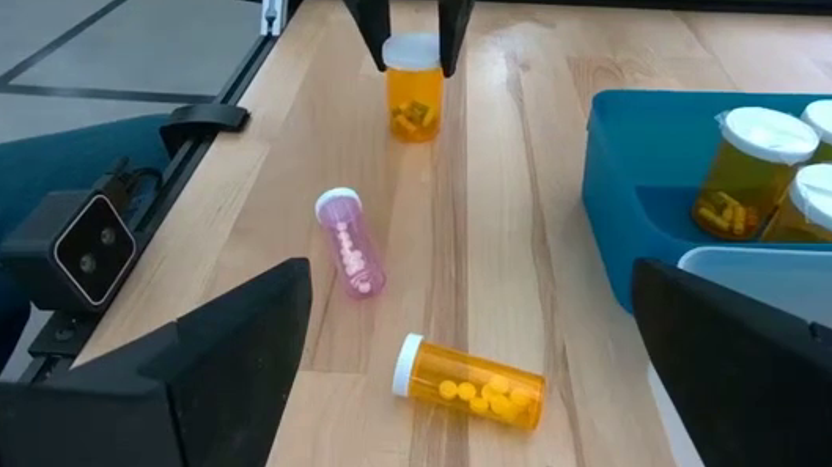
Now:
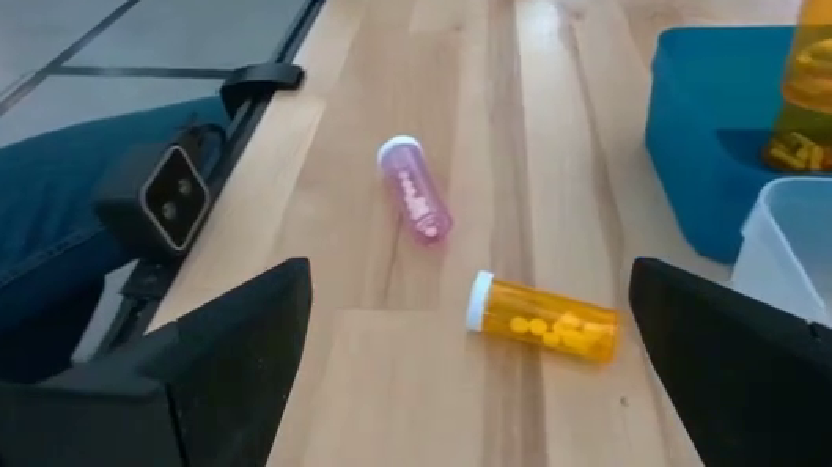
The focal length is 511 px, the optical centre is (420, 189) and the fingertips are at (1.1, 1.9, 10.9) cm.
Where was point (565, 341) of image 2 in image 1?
[493, 407]
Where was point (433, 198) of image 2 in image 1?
[369, 253]
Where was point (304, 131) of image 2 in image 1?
[244, 176]
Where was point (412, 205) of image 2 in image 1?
[348, 259]
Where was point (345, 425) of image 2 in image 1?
out of view
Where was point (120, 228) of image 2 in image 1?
[28, 284]
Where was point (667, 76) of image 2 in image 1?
[600, 138]
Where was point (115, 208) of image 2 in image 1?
[25, 261]
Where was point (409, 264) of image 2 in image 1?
[340, 322]
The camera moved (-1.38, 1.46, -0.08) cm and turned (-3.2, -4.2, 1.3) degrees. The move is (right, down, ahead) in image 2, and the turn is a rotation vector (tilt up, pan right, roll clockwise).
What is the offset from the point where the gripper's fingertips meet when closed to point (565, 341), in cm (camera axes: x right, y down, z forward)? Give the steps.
Match in image 1: (493, 407)
Lens distortion: small
Corrected for the turn = (493, 407) rotated by (3.2, 4.2, -1.3) degrees = (534, 375)
Parallax in y = 375 − 341 = 34 px
Pixels from centre = 375 − 189 = 186 px
Depth = (focal length × move down − pixels from centre × move ahead) ÷ parallax = (511 × 1.46 − 186 × (-0.08)) ÷ 34 = (746.06 − (-14.88)) ÷ 34 = 760.94 ÷ 34 = 22.4 cm
Right of the camera = (x − centre x) × depth ÷ focal length = (565 − 420) × 22.4 ÷ 511 = 6.4 cm
Down from the camera = (y − centre y) × depth ÷ focal length = (341 − 189) × 22.4 ÷ 511 = 6.7 cm
From the fingertips = (right, down, depth) − fingertips = (6.4, 6.7, 22.4) − (1.1, 1.9, 10.9) = (5.3, 4.8, 11.5) cm
Would the fingertips close on that exact spot? no
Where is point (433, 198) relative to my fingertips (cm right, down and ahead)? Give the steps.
Match in image 1: (369, 253)
Lens distortion: small
Corrected for the turn = (369, 253) rotated by (3.2, 4.2, -1.3) degrees = (408, 225)
Parallax in y = 225 − 198 = 27 px
Pixels from centre = 225 − 189 = 36 px
Depth = (focal length × move down − pixels from centre × move ahead) ÷ parallax = (511 × 1.46 − 36 × (-0.08)) ÷ 27 = (746.06 − (-2.88)) ÷ 27 = 748.94 ÷ 27 = 27.7 cm
Right of the camera = (x − centre x) × depth ÷ focal length = (433 − 420) × 27.7 ÷ 511 = 0.7 cm
Down from the camera = (y − centre y) × depth ÷ focal length = (198 − 189) × 27.7 ÷ 511 = 0.5 cm
From the fingertips = (right, down, depth) − fingertips = (0.7, 0.5, 27.7) − (1.1, 1.9, 10.9) = (-0.4, -1.4, 16.8) cm
Would the fingertips close on that exact spot? no
